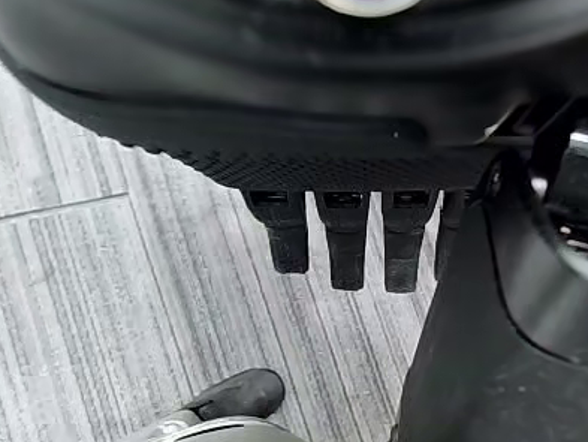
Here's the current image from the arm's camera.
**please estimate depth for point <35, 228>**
roughly 617 mm

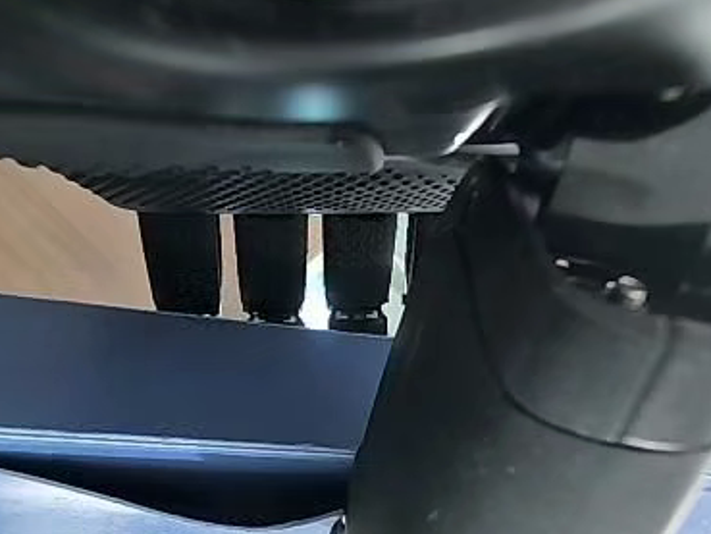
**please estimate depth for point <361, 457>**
roughly 89 mm

